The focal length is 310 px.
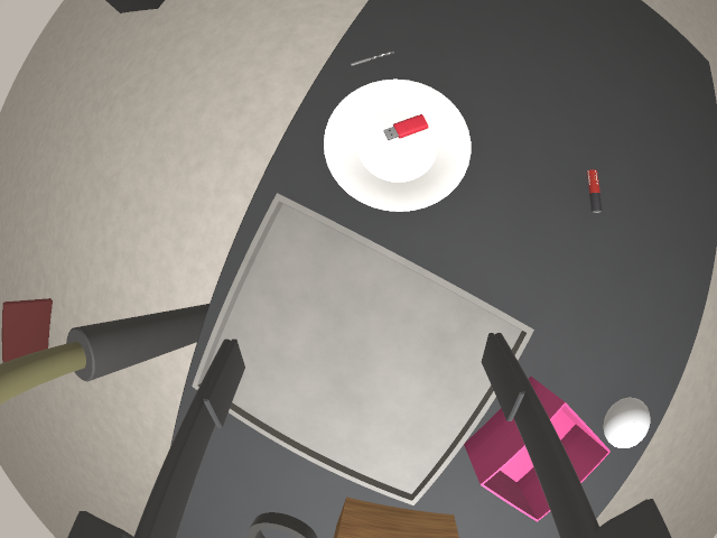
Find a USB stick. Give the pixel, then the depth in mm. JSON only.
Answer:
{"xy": [407, 127], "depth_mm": 302}

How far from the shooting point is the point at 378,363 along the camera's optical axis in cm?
31.4

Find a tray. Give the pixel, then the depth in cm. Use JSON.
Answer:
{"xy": [356, 353], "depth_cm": 31.7}

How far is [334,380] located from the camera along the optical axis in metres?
0.319

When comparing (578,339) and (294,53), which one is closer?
(578,339)

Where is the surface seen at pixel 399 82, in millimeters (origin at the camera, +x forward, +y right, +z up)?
(299, 45, 206)

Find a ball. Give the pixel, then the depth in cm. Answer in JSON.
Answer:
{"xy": [626, 423], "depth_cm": 23.5}

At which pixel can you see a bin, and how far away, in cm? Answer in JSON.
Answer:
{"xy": [520, 471], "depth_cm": 29.6}

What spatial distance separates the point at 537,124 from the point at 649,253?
229mm

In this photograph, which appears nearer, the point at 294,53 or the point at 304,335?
the point at 304,335

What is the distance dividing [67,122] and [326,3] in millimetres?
1754

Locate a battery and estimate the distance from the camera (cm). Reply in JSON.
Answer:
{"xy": [594, 191], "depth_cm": 28.1}

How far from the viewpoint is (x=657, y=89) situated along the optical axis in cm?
27.4

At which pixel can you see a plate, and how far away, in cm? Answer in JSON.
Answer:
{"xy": [397, 160], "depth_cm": 31.2}

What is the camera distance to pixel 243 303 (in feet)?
1.079

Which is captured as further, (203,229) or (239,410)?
(203,229)

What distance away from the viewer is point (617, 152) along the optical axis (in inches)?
11.33

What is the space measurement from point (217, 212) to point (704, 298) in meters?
1.374

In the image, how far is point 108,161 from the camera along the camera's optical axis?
1153mm

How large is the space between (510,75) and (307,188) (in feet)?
0.948

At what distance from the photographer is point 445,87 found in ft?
1.020

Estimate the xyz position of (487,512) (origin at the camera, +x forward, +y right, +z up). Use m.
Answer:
(0.302, 0.174, -0.327)

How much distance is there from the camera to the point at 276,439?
31.2cm
